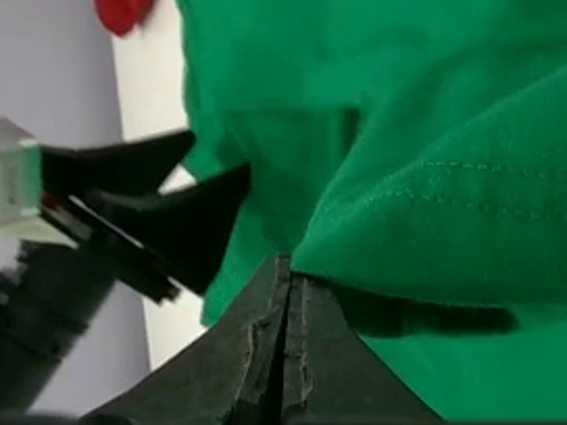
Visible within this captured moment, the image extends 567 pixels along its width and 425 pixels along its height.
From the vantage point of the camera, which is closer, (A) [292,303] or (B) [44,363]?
(A) [292,303]

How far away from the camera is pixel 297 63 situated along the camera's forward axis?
1.320 ft

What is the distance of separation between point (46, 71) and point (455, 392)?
609 mm

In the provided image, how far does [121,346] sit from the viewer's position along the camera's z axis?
934 millimetres

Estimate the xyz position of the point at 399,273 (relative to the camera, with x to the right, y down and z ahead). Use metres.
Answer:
(0.020, 0.010, 0.140)

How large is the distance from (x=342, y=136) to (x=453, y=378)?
0.12 metres

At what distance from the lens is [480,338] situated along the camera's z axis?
1.053 feet

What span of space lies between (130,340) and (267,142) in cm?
52.5

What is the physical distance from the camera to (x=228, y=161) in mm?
537

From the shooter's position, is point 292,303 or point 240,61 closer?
point 292,303

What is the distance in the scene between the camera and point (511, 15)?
0.23m

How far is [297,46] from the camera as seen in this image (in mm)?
402

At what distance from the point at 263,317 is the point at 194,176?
0.50 m

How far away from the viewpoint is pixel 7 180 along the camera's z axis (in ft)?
1.29

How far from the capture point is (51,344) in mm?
462

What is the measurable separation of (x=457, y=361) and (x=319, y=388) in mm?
265

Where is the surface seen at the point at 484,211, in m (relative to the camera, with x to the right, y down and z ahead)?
(0.034, 0.000, 0.139)

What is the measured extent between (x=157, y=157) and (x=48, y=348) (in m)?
0.14

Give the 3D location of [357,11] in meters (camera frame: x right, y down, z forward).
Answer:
(0.031, -0.083, 0.336)

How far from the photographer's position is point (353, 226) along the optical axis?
13.7 cm
